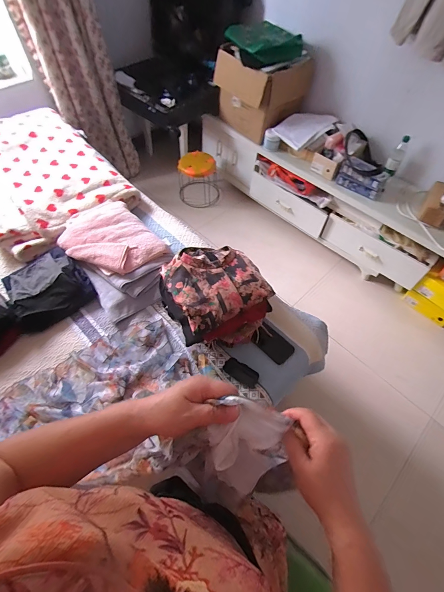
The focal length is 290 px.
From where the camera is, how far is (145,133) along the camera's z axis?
221.3cm

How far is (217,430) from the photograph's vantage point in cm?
31.4

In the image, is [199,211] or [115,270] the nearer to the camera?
[115,270]

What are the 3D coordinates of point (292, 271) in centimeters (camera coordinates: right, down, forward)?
(43.0, -15.3, 178.7)

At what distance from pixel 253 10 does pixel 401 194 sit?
4.219 ft

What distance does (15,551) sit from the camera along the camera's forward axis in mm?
167

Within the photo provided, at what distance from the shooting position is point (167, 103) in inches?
65.89

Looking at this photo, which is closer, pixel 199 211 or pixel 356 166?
pixel 356 166

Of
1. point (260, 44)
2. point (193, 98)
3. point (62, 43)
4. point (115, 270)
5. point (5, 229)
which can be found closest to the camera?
point (115, 270)

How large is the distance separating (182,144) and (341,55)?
43.54 inches

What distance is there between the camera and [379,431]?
134.9cm

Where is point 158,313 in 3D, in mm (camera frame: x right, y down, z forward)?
(-219, 61, 1003)

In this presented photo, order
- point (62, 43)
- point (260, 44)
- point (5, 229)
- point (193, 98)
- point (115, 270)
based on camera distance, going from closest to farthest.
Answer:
point (115, 270)
point (5, 229)
point (260, 44)
point (62, 43)
point (193, 98)

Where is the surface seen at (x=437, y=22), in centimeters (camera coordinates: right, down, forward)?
(78.3, -99.4, 106.1)

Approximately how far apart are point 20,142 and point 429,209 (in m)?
1.937

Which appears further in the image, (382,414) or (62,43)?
(62,43)

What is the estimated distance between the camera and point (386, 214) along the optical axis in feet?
4.795

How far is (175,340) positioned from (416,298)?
136.0cm

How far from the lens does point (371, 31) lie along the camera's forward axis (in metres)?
1.656

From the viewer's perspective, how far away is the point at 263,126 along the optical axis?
1634mm

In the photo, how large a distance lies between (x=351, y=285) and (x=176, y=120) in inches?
57.15

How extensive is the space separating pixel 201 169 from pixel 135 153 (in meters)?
0.638

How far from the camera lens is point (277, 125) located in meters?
1.635
